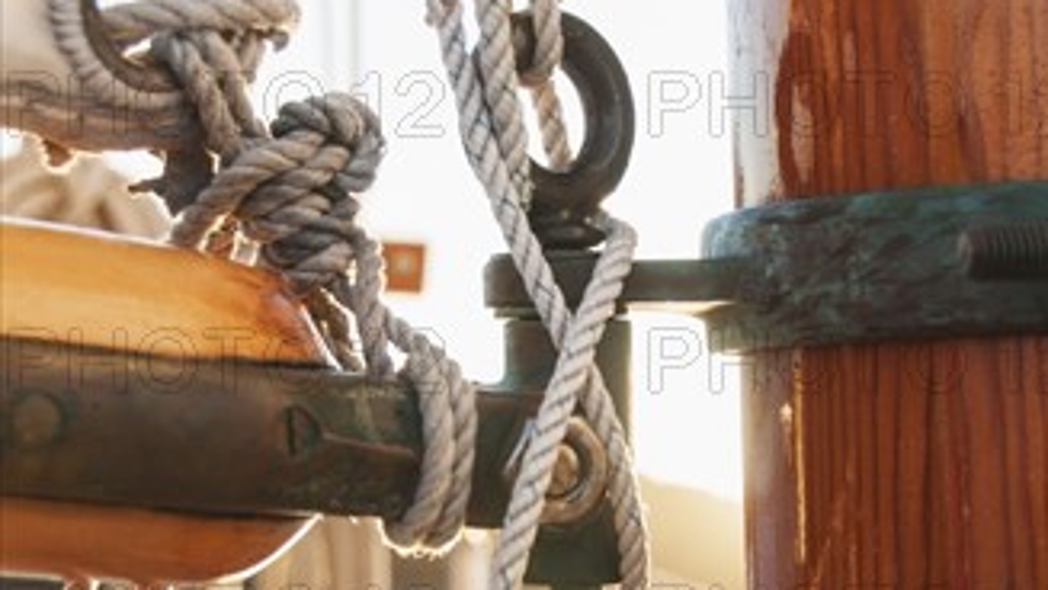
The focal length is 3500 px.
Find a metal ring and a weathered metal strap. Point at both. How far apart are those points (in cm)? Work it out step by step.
Metal ring: at (597, 129), depth ≈ 88.3 cm
Weathered metal strap: at (947, 264), depth ≈ 85.8 cm
Offset across the image ≈ 9.2 cm
Depth offset = 88.3 - 85.8 = 2.5 cm
Total distance = √(offset across the image² + depth offset²) = √(9.2² + 2.5²) = 9.5 cm
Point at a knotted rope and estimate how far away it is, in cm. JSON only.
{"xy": [325, 254], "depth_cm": 85.2}
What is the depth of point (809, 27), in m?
0.895
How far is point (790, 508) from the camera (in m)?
0.894
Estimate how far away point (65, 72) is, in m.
0.819
